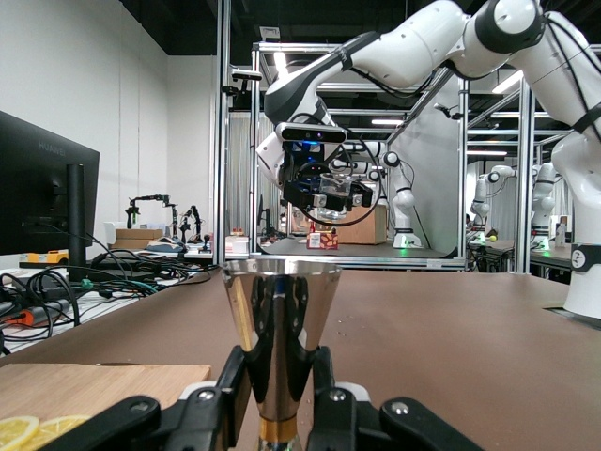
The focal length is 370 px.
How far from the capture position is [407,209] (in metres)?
2.699

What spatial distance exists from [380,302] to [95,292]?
2.400 feet

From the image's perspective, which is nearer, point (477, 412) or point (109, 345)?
point (477, 412)

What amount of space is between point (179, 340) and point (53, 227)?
2.095 ft

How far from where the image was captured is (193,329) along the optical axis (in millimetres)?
628

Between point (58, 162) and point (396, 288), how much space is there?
3.309 ft

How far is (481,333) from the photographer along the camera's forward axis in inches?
24.70

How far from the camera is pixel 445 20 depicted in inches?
24.09

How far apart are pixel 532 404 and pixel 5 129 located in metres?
1.092

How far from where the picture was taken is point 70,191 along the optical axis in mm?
958

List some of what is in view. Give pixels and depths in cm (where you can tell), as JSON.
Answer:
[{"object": "glass", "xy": [332, 191]}, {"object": "jigger", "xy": [280, 349], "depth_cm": 12.2}]

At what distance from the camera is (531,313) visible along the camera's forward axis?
769 millimetres

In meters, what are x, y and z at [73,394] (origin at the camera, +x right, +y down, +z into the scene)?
(-0.226, 0.161, 0.353)

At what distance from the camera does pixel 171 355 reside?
49.9 centimetres

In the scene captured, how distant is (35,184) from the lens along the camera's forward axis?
902 mm

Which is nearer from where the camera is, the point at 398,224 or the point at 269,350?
the point at 269,350

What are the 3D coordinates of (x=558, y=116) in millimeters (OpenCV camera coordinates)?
(464, -207, 658)

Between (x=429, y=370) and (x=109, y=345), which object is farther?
(x=109, y=345)
